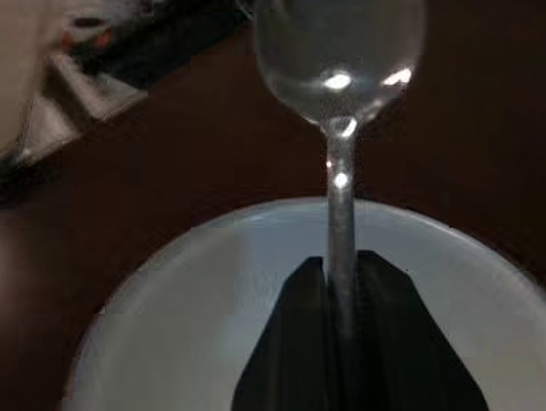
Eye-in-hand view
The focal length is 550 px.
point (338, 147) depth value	117 mm
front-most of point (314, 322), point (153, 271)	point (314, 322)
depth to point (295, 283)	89 mm
